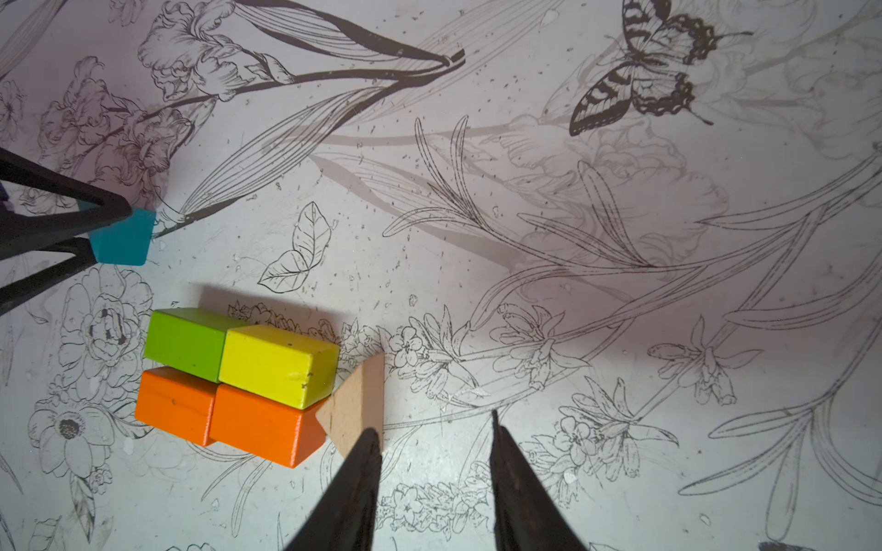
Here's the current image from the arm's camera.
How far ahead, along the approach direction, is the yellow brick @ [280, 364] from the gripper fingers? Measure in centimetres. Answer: 7.1 cm more.
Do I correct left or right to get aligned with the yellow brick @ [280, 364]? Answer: Easy: left.
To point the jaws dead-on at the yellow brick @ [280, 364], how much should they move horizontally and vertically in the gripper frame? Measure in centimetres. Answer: Shift 8.6 cm left and 3.4 cm down.
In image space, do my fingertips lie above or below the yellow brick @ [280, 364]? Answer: The fingertips appear below the yellow brick @ [280, 364] in the image.
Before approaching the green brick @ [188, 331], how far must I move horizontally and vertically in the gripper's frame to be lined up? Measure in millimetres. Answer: It's 152 mm left and 30 mm down.
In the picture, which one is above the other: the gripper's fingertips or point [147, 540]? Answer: In the picture, the gripper's fingertips are above point [147, 540].
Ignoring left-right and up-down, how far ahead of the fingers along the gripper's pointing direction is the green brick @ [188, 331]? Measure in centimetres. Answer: It's 9.2 cm.
